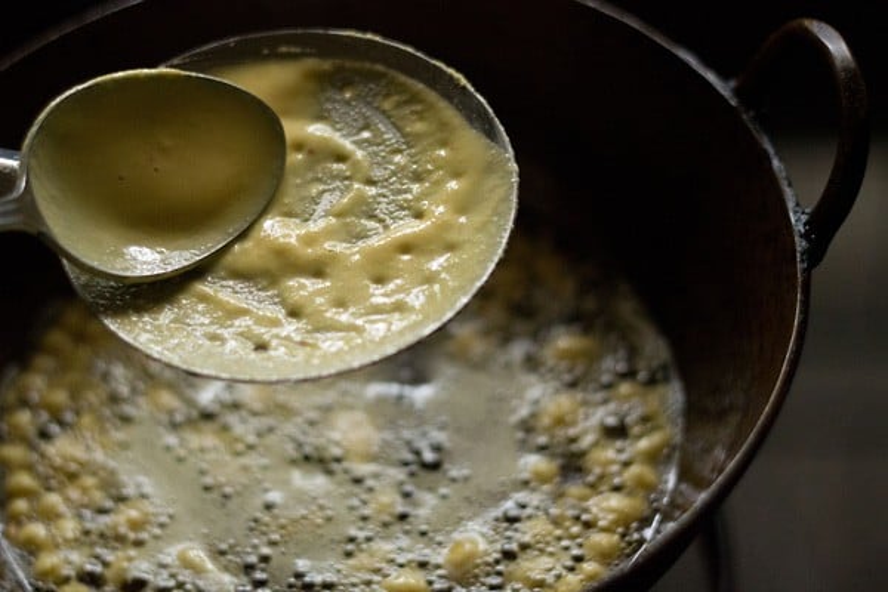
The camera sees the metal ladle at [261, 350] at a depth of 16 in.
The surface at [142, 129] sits 17 in from the camera.
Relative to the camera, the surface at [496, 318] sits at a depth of 20 in.
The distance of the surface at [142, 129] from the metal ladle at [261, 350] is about 3 in.
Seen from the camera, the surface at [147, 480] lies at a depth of 18 in.
